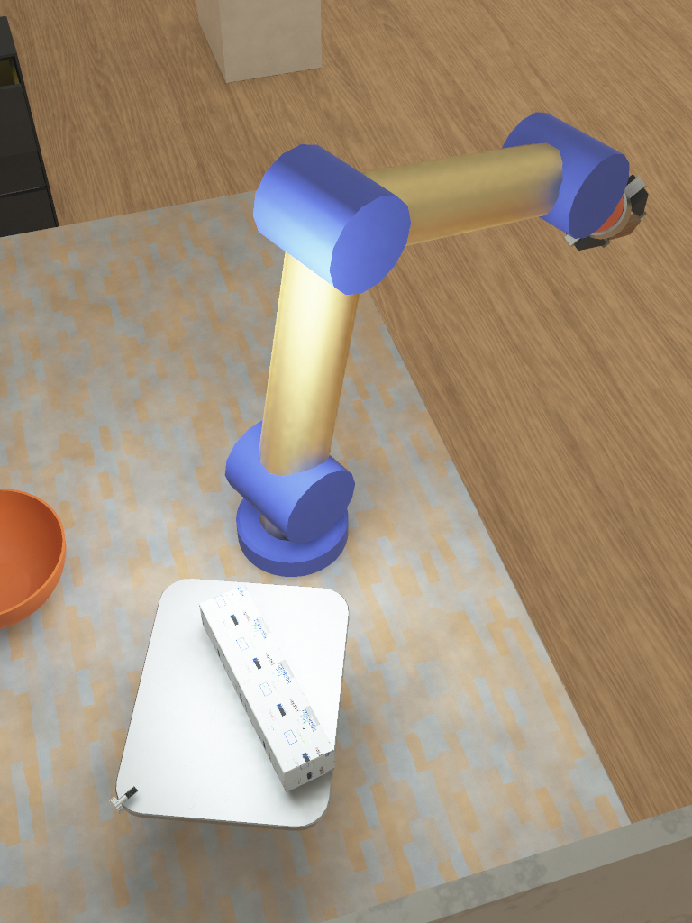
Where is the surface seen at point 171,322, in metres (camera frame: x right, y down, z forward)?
(-0.238, -0.190, 1.512)

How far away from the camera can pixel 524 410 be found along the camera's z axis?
8.495ft

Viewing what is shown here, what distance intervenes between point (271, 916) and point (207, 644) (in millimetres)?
249

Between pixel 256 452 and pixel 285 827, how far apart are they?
1.323 ft

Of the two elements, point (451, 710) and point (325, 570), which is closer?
point (451, 710)

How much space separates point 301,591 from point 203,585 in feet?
0.318

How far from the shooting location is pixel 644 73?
3.565 meters

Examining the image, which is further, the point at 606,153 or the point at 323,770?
the point at 606,153

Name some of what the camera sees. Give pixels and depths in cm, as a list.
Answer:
- bolt [122,799]: 93.1 cm

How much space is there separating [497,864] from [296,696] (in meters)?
0.256

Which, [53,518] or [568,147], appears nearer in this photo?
[568,147]

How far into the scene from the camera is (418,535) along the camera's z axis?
127.2 centimetres

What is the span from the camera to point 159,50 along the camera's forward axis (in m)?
3.668

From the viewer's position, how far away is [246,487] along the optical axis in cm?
118.2

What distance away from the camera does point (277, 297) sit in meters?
1.546

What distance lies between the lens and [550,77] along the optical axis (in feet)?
11.644

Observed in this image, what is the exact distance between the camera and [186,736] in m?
0.979

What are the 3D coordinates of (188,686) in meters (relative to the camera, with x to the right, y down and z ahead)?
(-0.144, 0.206, 1.012)
